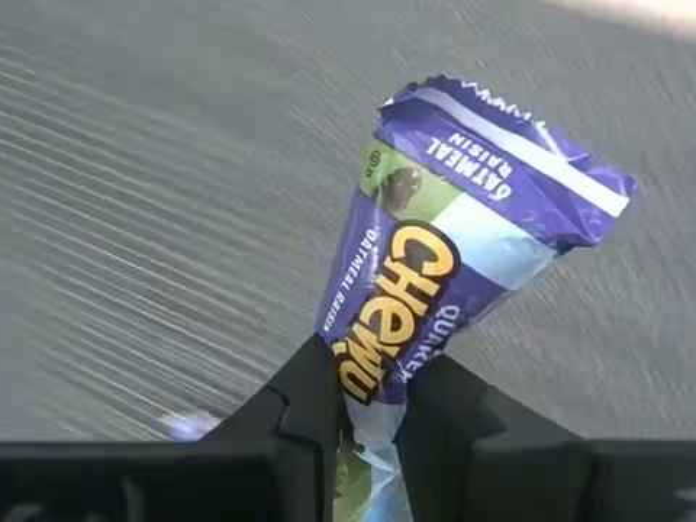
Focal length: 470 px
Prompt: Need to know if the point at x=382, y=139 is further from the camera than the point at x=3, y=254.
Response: no

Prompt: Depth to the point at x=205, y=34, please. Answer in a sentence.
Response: The point at x=205, y=34 sits about 23.3 centimetres away.

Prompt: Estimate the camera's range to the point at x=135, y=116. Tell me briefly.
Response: About 24.1 centimetres from the camera.

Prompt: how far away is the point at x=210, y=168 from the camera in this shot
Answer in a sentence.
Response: The point at x=210, y=168 sits about 23.5 centimetres away.

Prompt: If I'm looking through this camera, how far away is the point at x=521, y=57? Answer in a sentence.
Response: I'd say 20.9 centimetres.

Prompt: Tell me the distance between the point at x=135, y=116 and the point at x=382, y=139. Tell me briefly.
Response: Around 20.8 centimetres, point to point.

